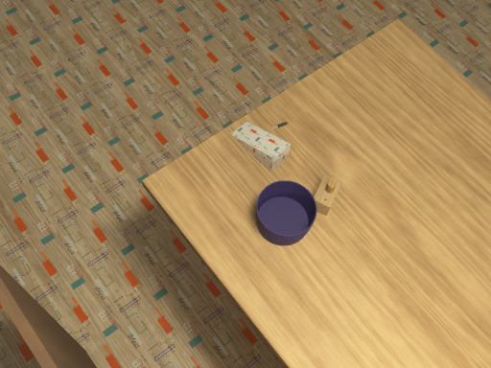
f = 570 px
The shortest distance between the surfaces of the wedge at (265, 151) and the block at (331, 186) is 9.4 cm.
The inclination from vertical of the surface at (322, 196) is 87 deg.
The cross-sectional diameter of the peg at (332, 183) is 1.8 cm.
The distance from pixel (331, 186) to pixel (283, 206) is 11.5 cm.
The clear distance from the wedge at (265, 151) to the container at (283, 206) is 5.6 cm.
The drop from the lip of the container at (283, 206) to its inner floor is 6.5 cm.
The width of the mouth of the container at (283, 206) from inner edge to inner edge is 11.8 cm.
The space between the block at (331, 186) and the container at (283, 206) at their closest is 0.6 cm.
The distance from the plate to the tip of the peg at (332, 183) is 2.7 cm.
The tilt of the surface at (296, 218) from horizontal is 0 deg.
